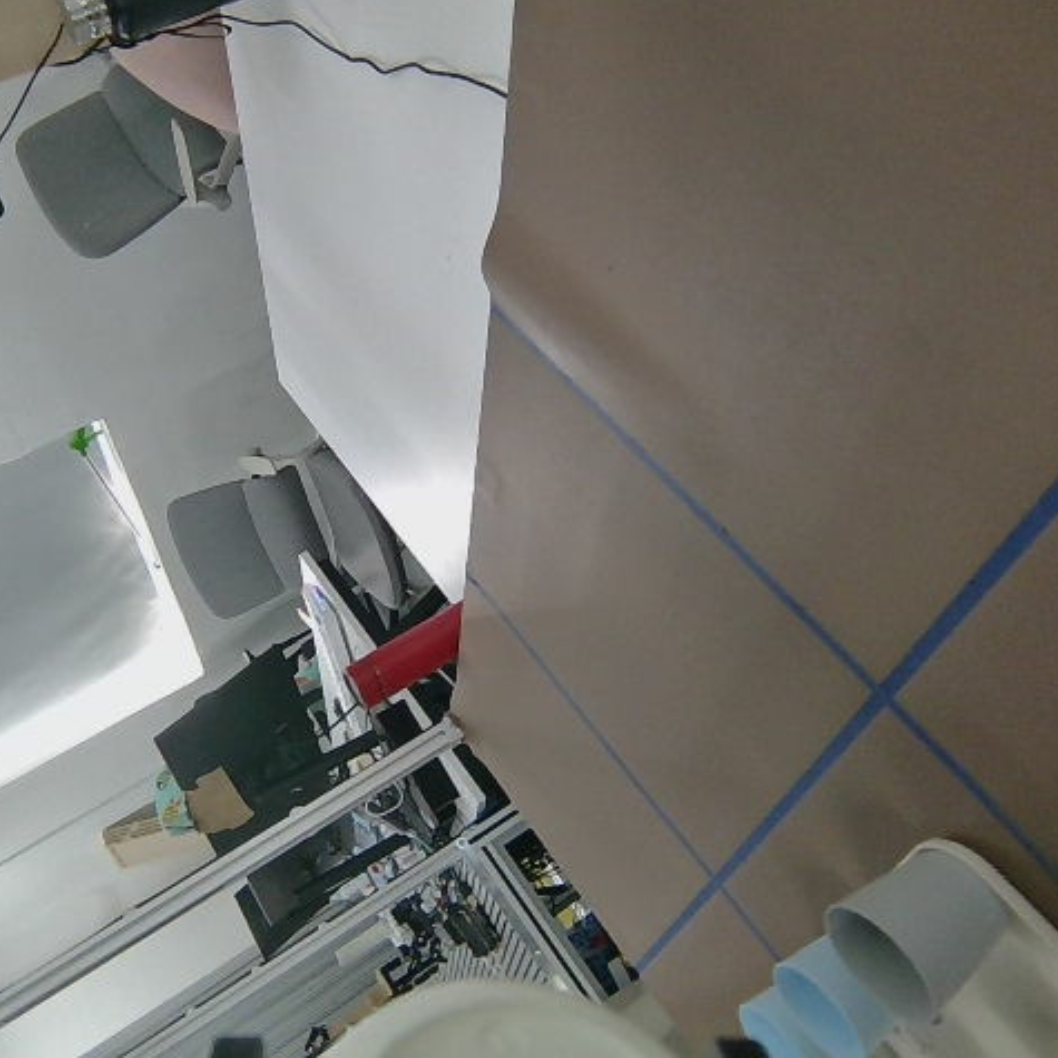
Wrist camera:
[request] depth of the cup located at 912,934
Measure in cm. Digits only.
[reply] 57.1
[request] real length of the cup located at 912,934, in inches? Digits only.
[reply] 3.7
